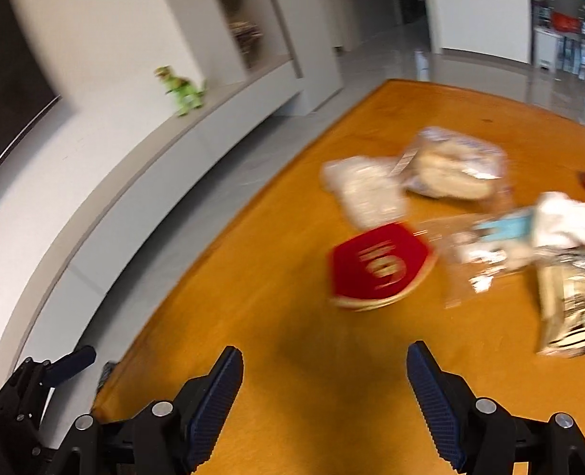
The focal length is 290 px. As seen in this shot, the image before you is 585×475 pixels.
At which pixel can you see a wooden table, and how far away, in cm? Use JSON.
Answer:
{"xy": [277, 326], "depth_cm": 25.3}

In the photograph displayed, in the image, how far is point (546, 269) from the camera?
168 mm

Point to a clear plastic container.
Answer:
(456, 169)

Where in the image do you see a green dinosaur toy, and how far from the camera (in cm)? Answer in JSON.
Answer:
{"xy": [182, 90], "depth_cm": 102.5}

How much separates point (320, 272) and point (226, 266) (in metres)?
0.111

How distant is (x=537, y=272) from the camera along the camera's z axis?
0.198 meters

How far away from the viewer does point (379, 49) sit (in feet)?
7.227

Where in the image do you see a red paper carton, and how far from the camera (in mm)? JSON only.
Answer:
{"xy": [380, 264], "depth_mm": 222}

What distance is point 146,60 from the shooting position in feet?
3.197

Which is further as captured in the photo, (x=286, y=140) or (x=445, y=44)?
(x=445, y=44)

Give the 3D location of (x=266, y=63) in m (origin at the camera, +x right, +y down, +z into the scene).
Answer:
(-0.143, -0.828, 1.212)

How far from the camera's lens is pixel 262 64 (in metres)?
1.218

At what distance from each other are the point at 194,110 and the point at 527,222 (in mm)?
1185

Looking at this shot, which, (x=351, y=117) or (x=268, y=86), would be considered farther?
(x=268, y=86)

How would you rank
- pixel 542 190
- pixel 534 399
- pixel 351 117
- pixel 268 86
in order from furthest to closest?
1. pixel 268 86
2. pixel 351 117
3. pixel 542 190
4. pixel 534 399

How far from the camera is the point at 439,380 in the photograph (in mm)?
75

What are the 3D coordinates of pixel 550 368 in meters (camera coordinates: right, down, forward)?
(0.200, 0.096, 0.144)

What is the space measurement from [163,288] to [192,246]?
0.648 feet

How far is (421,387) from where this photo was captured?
3.32 inches

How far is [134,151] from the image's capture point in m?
1.046

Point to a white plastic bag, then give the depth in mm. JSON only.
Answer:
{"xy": [365, 190], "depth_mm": 281}

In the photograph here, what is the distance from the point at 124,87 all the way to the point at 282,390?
4.137 ft
